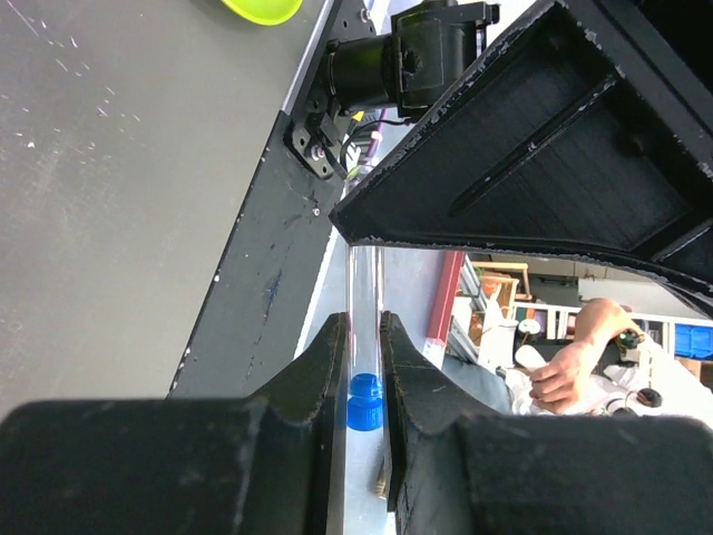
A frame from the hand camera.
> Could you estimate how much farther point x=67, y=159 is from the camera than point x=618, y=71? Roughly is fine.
Approximately 13 cm.
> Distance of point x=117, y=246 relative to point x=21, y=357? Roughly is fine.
Approximately 7 cm.
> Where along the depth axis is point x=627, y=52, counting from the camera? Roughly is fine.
Approximately 9 cm.
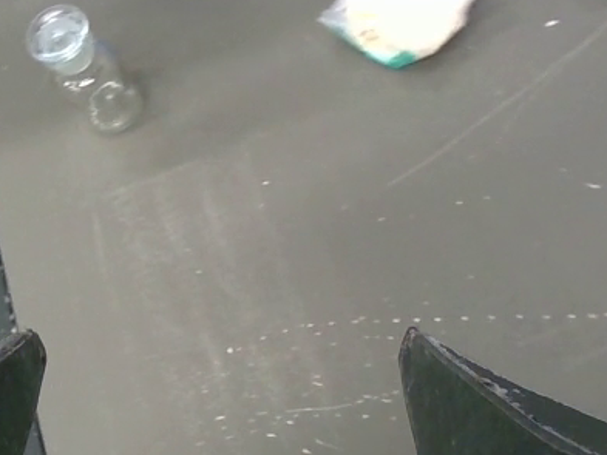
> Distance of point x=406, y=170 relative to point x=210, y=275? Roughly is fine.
Approximately 14 cm.
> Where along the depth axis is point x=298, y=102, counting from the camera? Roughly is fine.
Approximately 42 cm.
